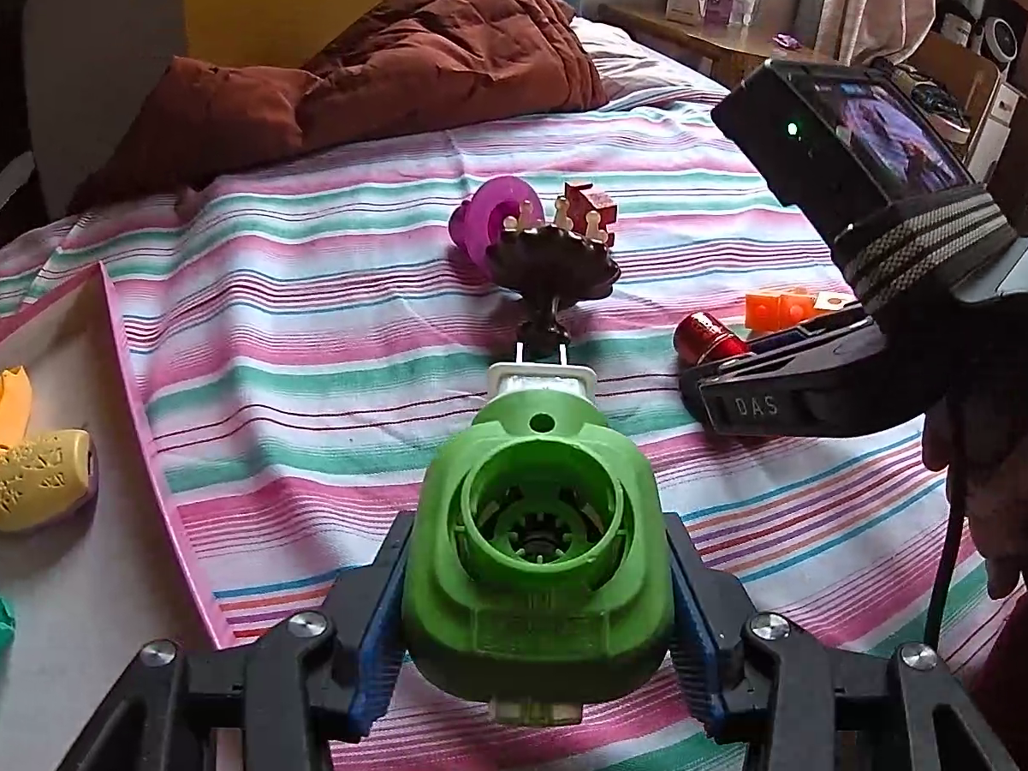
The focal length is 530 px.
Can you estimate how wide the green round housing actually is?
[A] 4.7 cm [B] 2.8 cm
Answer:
A
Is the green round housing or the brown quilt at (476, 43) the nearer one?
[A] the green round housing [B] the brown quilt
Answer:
A
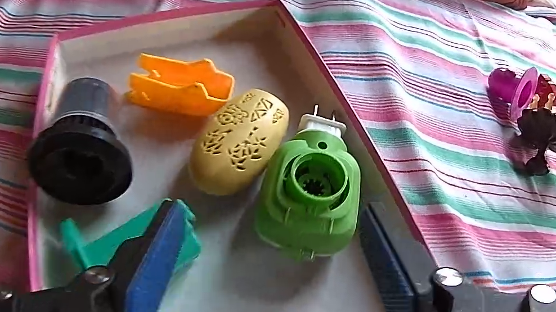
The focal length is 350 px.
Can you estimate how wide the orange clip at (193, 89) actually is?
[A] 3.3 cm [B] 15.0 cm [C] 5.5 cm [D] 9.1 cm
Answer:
A
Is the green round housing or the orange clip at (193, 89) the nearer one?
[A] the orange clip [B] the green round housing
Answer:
B
